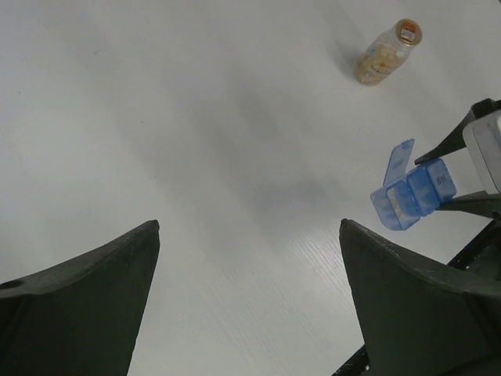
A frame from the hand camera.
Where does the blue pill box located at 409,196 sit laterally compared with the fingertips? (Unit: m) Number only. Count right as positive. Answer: 0.140
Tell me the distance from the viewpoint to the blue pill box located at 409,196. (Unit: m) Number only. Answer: 0.267
